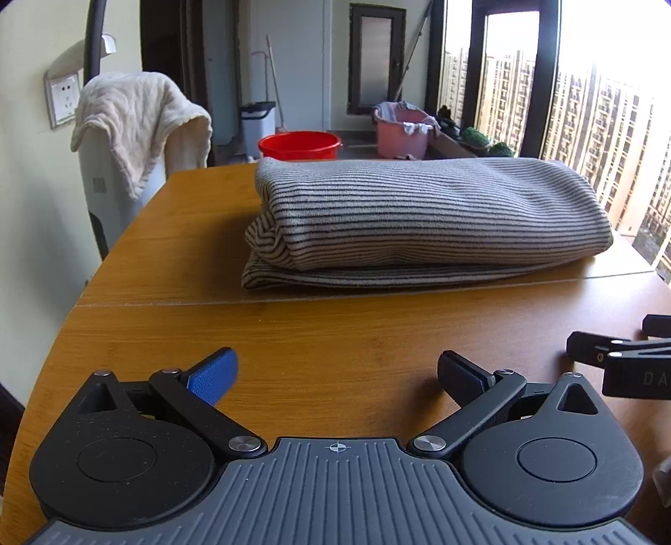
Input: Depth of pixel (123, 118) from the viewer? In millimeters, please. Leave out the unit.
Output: 278
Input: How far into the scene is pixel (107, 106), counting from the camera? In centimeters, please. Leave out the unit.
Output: 25.4
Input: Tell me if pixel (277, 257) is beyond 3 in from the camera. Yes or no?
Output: yes
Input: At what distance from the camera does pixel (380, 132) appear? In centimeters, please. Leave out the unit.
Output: 193.0
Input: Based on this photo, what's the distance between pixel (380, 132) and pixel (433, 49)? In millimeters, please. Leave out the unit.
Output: 941
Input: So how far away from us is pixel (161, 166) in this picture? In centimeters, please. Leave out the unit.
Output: 39.0
